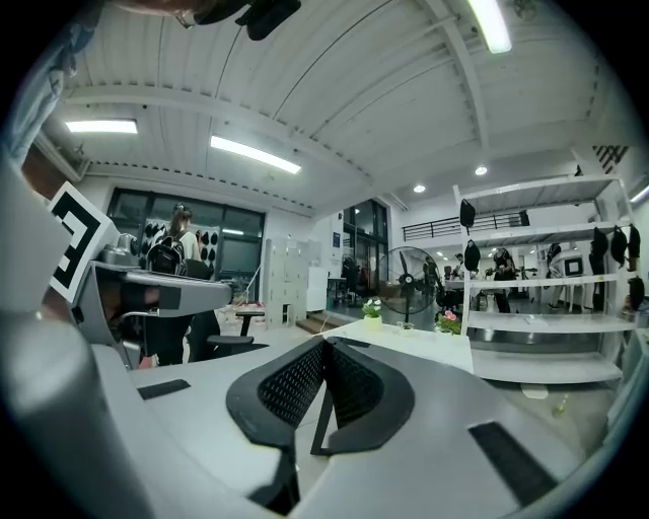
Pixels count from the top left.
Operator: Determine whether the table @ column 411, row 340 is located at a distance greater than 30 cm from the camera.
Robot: yep
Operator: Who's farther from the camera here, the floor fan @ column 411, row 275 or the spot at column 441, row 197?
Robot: The spot at column 441, row 197 is further away.
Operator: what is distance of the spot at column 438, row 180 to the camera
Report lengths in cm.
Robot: It's roughly 512.8 cm from the lens.
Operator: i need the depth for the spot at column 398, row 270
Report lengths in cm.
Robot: Its depth is about 171.7 cm.
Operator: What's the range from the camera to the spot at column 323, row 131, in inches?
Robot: I'd say 63.3 in.
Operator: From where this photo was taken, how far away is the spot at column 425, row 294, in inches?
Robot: Maybe 60.5 in.
